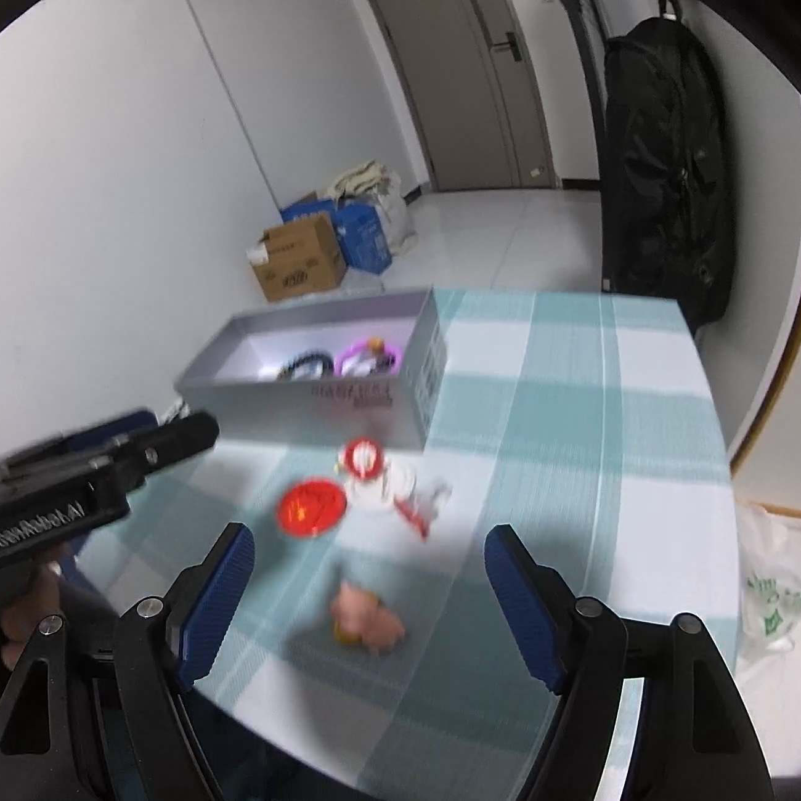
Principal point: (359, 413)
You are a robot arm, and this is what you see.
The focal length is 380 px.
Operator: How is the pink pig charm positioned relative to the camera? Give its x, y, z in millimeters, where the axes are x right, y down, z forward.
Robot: (-3, 83, 148)
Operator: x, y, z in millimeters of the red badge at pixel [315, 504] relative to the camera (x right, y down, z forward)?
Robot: (-32, 45, 218)
